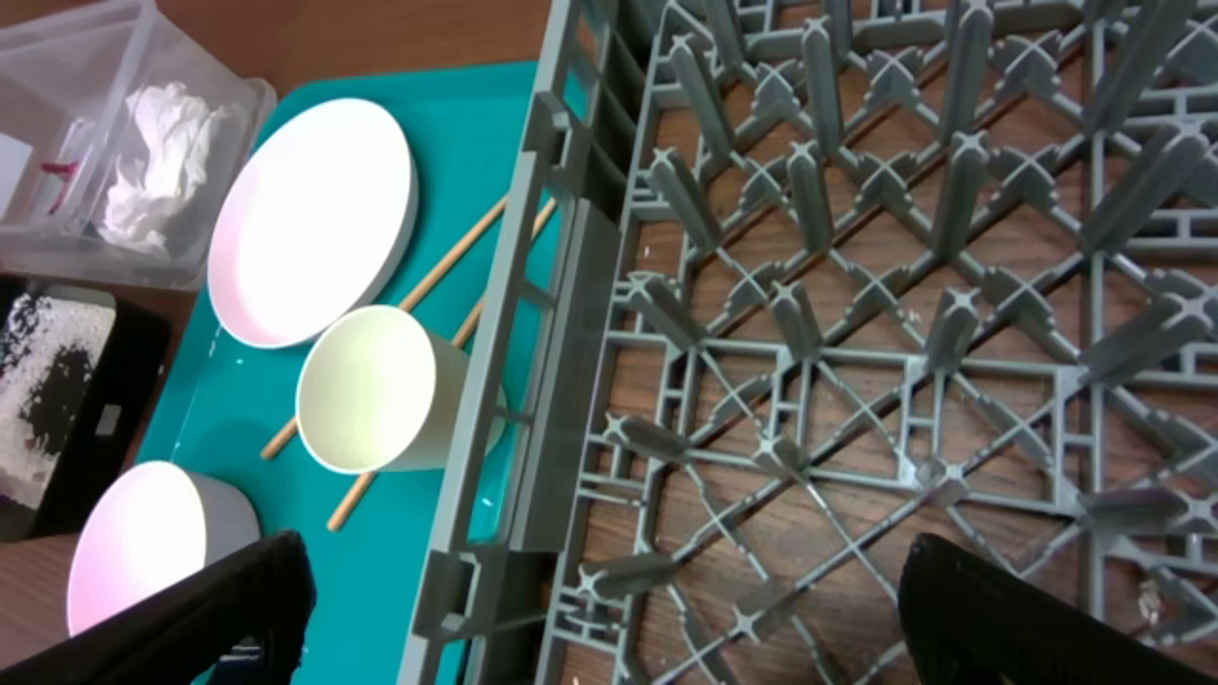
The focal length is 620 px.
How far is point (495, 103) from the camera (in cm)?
41.0
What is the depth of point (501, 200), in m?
0.38
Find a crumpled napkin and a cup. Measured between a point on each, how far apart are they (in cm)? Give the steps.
Crumpled napkin: at (162, 134), depth ≈ 44.7 cm
Cup: at (372, 389), depth ≈ 28.8 cm
Offset across the image ≈ 27.6 cm
Depth offset = 44.7 - 28.8 = 15.9 cm
Straight-line distance = √(offset across the image² + depth offset²) = √(27.6² + 15.9²) = 31.9 cm
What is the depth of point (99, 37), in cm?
48.6
